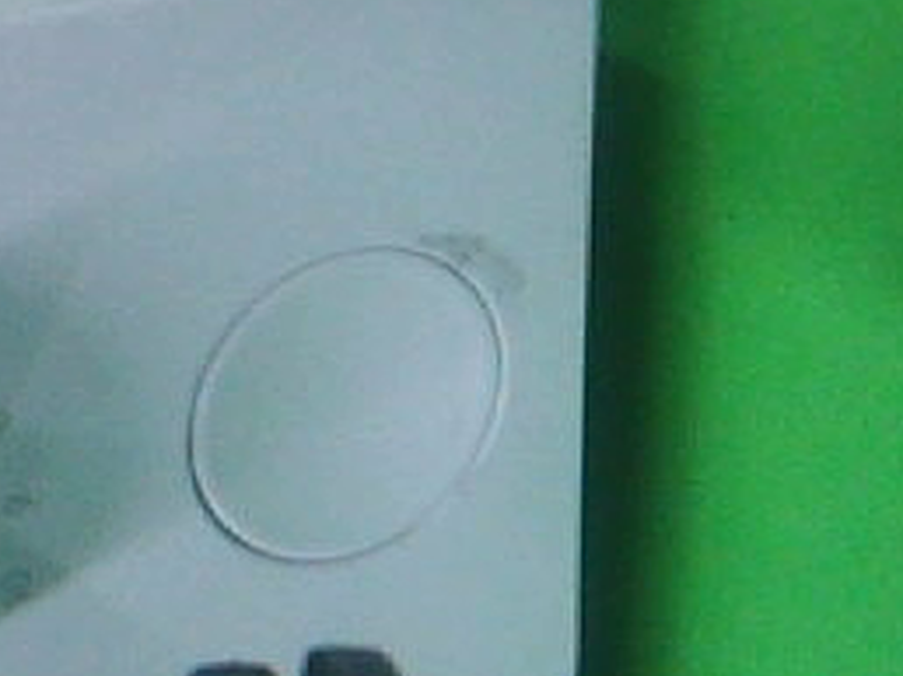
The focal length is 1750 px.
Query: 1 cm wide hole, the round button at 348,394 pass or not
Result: nope
